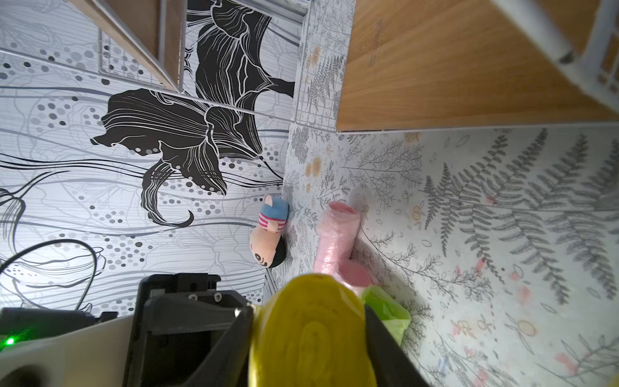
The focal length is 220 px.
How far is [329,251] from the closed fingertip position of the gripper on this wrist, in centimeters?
20.6

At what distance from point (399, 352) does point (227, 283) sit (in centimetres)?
76.9

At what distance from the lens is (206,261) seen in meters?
0.691

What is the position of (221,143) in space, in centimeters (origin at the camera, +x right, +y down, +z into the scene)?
(-24.6, -13.5, 62.7)

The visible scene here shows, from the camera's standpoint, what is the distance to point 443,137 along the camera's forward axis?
0.200m

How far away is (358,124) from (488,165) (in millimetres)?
165

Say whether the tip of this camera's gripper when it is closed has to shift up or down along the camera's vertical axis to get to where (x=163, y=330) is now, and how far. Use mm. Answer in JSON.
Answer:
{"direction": "down", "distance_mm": 31}

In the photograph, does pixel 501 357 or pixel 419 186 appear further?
pixel 419 186

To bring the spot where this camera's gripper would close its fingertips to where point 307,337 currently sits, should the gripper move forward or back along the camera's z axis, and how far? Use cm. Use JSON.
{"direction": "back", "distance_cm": 1.7}

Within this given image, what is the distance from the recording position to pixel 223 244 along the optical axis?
0.701 m

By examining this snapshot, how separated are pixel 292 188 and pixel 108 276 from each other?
1.819 ft

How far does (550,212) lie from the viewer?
13.4cm

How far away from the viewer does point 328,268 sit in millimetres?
300

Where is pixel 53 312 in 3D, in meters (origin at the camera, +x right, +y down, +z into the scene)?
(-0.198, 0.087, 0.169)

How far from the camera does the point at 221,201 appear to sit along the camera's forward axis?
0.665 m

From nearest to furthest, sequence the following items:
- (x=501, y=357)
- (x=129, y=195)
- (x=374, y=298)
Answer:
(x=501, y=357), (x=374, y=298), (x=129, y=195)

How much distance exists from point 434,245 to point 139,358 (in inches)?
9.46

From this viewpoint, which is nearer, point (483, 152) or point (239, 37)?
point (483, 152)

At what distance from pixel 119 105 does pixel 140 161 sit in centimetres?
12.7

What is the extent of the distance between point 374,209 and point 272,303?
22.3 cm

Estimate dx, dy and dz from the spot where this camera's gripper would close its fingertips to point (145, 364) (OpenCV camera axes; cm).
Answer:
(-10.1, 4.9, 4.1)

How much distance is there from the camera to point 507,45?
0.148 m

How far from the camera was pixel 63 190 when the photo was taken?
51.6 centimetres

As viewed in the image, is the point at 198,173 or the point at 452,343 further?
the point at 198,173

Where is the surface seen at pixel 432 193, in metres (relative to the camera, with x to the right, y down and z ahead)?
(0.121, 0.000, 0.207)

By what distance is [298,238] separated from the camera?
51.5 cm

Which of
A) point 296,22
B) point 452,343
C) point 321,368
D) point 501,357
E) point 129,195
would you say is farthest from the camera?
point 296,22
